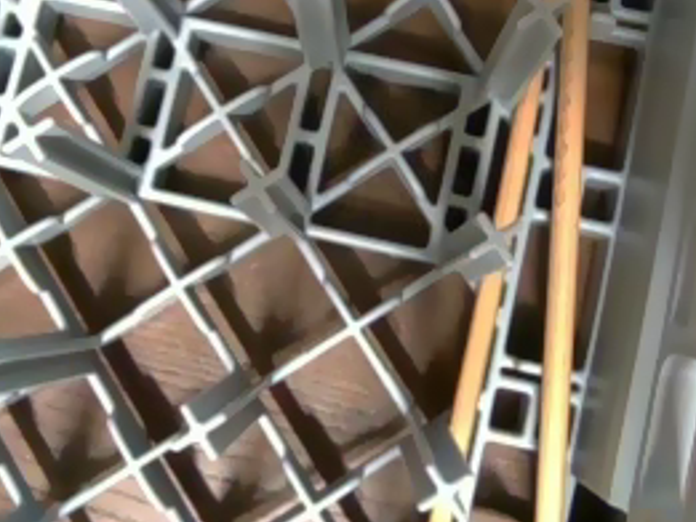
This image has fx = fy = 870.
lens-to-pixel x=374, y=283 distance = 27.7 centimeters
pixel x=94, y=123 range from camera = 27.8 centimeters
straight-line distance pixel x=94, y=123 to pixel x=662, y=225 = 17.6 centimeters
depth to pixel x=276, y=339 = 28.2 centimeters
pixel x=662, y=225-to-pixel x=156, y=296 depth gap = 3.7 centimeters
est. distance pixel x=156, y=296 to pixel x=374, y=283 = 6.8 centimeters
